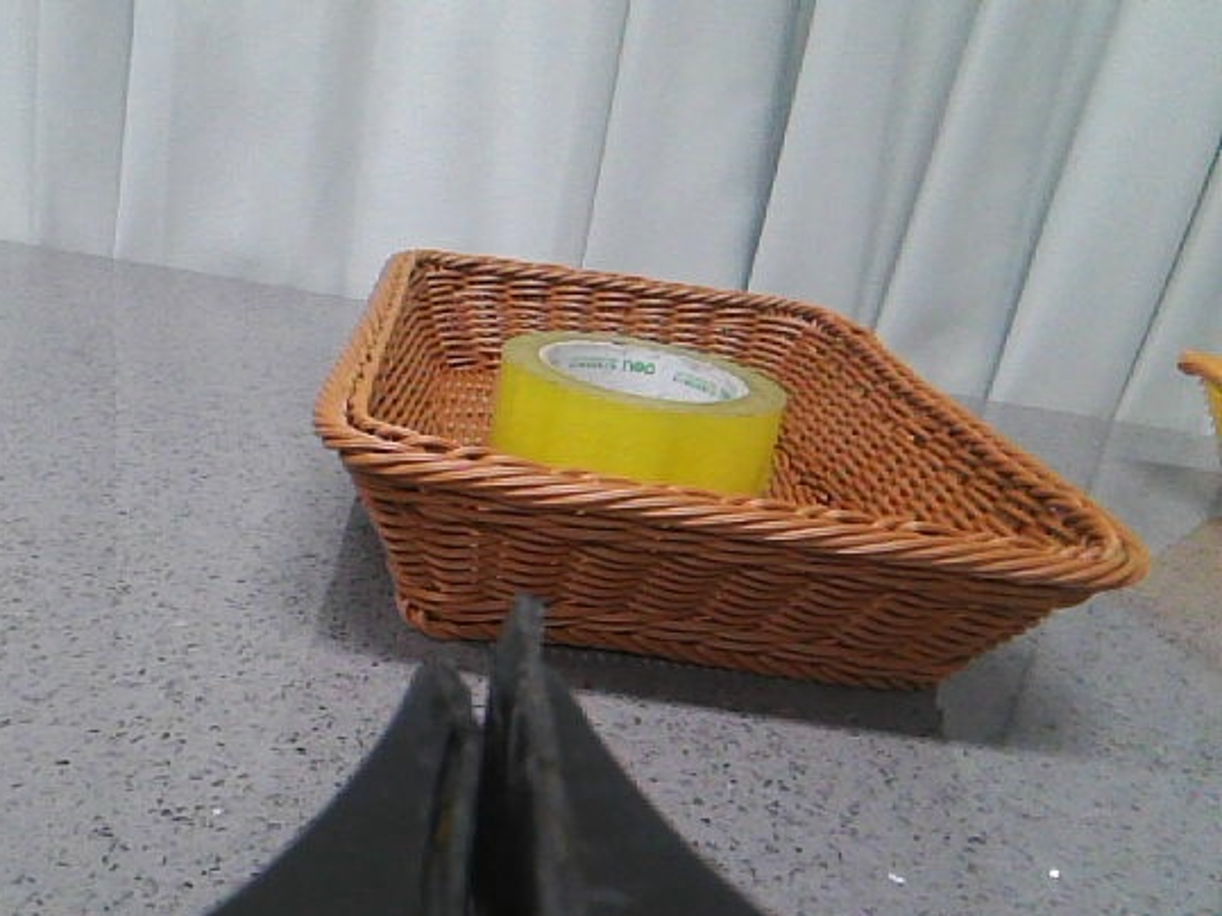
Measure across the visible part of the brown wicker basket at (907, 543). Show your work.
Real size ≈ 23.9 cm
Edges: (318, 429), (1122, 524)
Size in the image = sqrt((1122 - 318)^2 + (524 - 429)^2) = 810 px
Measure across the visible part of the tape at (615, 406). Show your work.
Real size ≈ 10.5 cm
Edges: (497, 385), (776, 434)
Size in the image = sqrt((776 - 497)^2 + (434 - 385)^2) = 283 px
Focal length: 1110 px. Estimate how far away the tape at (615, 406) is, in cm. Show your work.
Depth = focal length * real size / size in the image = 1110 * 10.5 / 283 = 41.2 cm
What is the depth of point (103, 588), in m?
0.336
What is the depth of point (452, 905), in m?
0.078
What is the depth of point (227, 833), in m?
0.244
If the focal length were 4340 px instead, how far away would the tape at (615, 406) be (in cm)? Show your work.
Depth = focal length * real size / size in the image = 4340 * 10.5 / 283 = 161.0 cm
